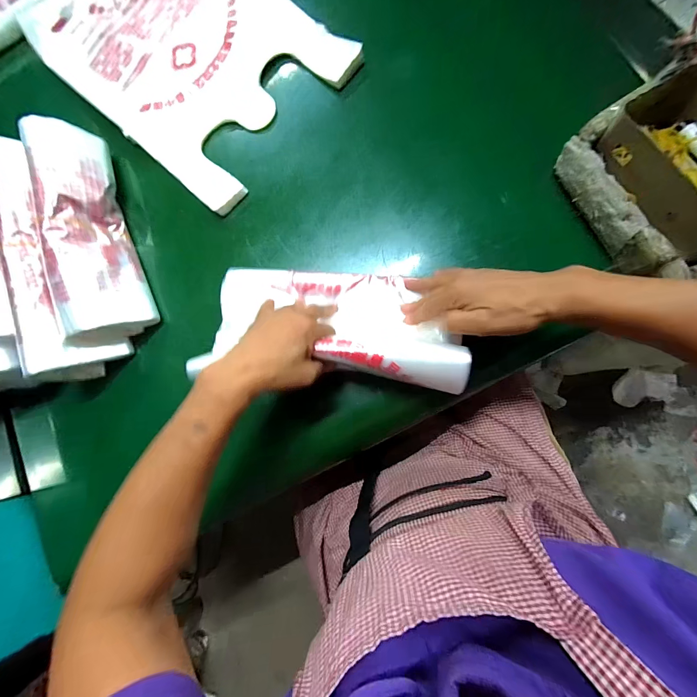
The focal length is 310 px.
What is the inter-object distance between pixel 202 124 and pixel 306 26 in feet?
0.674

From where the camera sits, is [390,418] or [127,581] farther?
[390,418]

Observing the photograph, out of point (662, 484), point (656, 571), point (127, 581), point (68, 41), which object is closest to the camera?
point (656, 571)

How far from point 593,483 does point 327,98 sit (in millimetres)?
1157

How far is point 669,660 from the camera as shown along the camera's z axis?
0.482ft

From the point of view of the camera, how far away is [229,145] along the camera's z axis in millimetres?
447

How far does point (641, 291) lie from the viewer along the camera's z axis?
0.226m

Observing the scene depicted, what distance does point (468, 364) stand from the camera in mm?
292

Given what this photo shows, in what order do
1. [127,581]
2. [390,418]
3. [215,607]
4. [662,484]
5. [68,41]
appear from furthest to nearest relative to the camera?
1. [215,607]
2. [662,484]
3. [68,41]
4. [390,418]
5. [127,581]

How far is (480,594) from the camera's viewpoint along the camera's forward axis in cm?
20.8

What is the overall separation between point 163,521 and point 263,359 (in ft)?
0.465

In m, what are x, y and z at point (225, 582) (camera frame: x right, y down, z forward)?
(-0.405, 0.768, 1.018)

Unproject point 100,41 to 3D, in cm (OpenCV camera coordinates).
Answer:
(-38.2, -47.2, 47.7)

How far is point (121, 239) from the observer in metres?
0.432

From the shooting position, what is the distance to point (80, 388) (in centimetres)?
41.9

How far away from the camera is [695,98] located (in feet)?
1.032

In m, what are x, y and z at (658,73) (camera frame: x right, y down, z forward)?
(0.318, -0.283, 0.318)

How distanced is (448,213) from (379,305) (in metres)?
0.147

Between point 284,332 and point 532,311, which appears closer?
point 532,311

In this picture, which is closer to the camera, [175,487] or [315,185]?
[175,487]

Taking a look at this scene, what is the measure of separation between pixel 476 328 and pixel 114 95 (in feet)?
2.023

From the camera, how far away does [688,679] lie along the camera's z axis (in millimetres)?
140

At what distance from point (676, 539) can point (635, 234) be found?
41.11 inches
